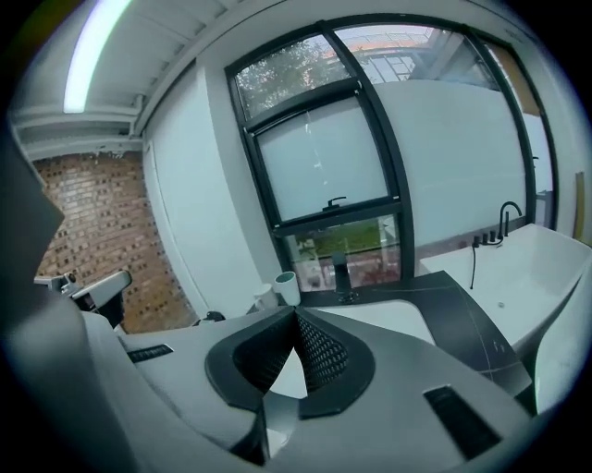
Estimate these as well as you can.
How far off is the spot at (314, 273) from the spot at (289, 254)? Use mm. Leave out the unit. 309
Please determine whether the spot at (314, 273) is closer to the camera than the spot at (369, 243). No
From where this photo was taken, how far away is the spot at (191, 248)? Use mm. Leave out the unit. 1200
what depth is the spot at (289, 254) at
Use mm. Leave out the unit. 1321
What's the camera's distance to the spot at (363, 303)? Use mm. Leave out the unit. 456
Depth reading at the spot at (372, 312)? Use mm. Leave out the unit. 408
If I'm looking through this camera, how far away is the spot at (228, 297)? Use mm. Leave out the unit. 1181
